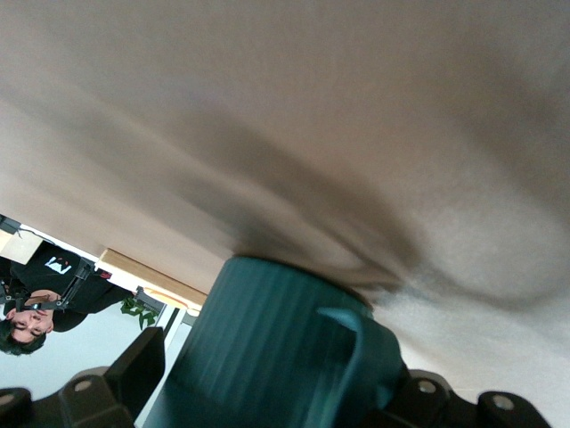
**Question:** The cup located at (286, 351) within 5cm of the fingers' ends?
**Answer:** yes

